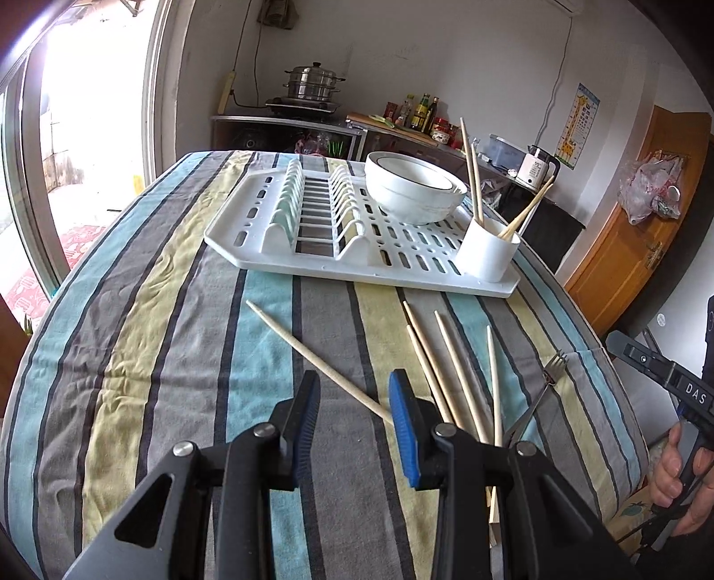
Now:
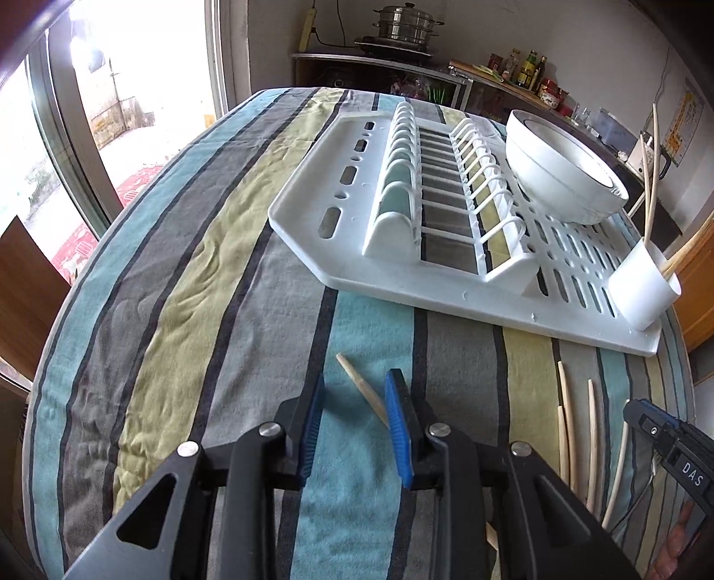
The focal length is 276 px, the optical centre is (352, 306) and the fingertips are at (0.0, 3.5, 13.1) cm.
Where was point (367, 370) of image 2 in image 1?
[265, 308]
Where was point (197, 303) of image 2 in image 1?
[162, 286]
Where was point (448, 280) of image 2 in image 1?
[313, 260]
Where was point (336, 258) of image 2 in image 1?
[244, 254]
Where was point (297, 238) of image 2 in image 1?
[221, 245]
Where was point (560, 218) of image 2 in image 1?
[413, 223]
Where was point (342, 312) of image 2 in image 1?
[249, 283]
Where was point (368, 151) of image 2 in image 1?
[266, 197]
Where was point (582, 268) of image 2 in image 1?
[428, 250]
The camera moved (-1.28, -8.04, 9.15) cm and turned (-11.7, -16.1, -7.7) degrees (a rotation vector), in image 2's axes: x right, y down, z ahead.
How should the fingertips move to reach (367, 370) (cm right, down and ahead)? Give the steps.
In image 1: (265, 308)
Lens distortion: small
With the camera's turn undone = (265, 308) rotated by (11.7, 16.1, 7.7) degrees = (349, 246)
Shift in y = 246 - 370 = -124 px
Pixels from centre = 246 - 306 = -60 px
Depth = (focal length · move down - pixels from centre · move ahead) / shift = (276 · (-8.04) - (-60) · 9.15) / (-124) = (-2219.04 - (-549)) / (-124) = -1670.04 / (-124) = 13.5 cm
Right of the camera = (x - centre x) · depth / focal length = (367 - 352) · 13.5 / 276 = 0.7 cm
Down from the camera = (y - centre y) · depth / focal length = (370 - 306) · 13.5 / 276 = 3.1 cm
From the fingertips = (right, down, depth) - fingertips = (0.7, 3.1, 13.5) - (0.0, 3.5, 13.1) = (0.7, -0.4, 0.4) cm
Between the fingers? maybe
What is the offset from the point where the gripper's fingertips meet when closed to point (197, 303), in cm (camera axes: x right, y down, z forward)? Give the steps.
In image 1: (162, 286)
Lens distortion: too large to triangulate
Estimated depth ≈ 14.2 cm
Right of the camera ≈ -9.0 cm
Down from the camera ≈ -0.2 cm
From the fingertips = (right, down, depth) - fingertips = (-9.0, -0.2, 14.2) - (0.0, 3.5, 13.1) = (-9.0, -3.7, 1.1) cm
Between the fingers? no
